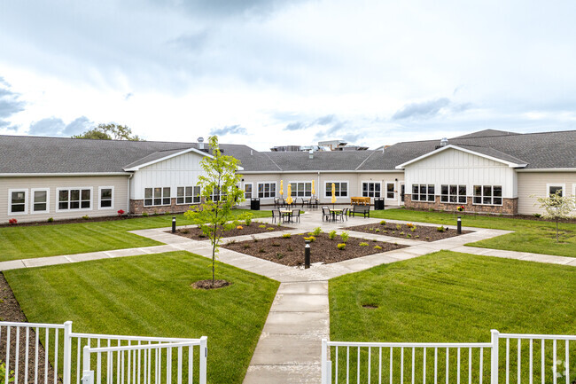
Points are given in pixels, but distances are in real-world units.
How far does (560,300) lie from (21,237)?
2115cm

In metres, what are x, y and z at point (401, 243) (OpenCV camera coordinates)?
(5.02, 2.27, 15.79)

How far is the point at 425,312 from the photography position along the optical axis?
7629 millimetres

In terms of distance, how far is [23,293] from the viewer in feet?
29.2

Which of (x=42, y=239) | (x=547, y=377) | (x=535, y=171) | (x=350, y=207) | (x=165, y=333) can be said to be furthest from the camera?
(x=350, y=207)

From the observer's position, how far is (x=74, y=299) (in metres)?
8.52

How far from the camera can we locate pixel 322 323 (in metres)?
7.21

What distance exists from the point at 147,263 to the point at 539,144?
29678mm

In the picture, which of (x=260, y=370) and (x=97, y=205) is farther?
(x=97, y=205)

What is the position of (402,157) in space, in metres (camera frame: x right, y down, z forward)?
(11.33, -3.41, 35.34)

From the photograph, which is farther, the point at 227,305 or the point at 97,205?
the point at 97,205

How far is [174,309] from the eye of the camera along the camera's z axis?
25.8 feet

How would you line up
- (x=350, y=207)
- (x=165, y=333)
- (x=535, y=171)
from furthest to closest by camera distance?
(x=350, y=207)
(x=535, y=171)
(x=165, y=333)

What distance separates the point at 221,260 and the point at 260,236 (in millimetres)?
5178

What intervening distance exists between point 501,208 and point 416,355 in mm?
24176

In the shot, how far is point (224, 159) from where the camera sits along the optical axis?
31.9 feet

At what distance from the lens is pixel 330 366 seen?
384 cm

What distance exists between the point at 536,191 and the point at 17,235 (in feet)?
105

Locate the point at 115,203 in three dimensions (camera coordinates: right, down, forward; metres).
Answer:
(-12.31, 0.82, 25.56)

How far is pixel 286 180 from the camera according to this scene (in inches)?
1447

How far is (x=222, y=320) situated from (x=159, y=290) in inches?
108

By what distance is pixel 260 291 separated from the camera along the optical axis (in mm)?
9172
